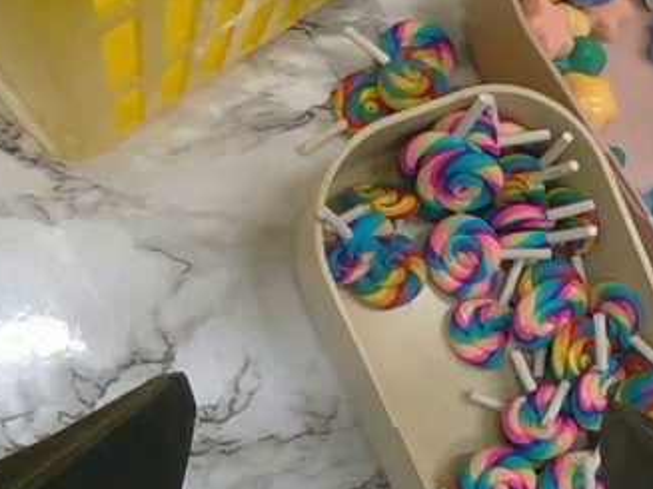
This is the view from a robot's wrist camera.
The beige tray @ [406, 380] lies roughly 4.5 inches from the fingertips.
